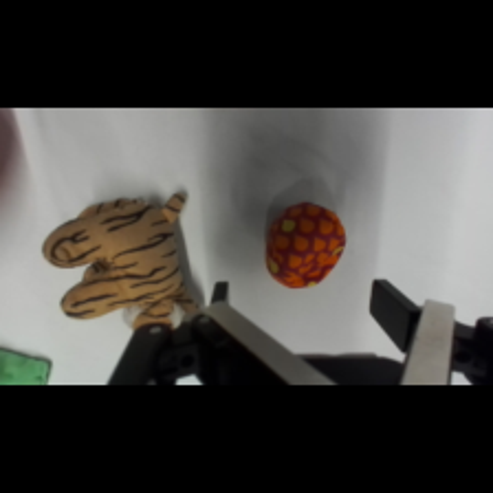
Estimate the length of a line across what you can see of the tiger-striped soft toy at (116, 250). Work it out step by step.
True size: about 7.3 cm
Edges: (111, 204), (124, 306)
Size in pixels = sqrt((124 - 111)^2 + (306 - 204)^2) = 103 px
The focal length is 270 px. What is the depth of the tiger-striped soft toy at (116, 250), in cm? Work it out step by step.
Depth = focal length * true size / size in pixels = 270 * 7.3 / 103 = 19.1 cm
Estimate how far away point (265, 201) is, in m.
0.230
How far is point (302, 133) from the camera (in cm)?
21.5
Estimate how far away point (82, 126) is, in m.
0.211
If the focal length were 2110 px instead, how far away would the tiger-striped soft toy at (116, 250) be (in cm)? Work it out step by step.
Depth = focal length * true size / size in pixels = 2110 * 7.3 / 103 = 149.5 cm
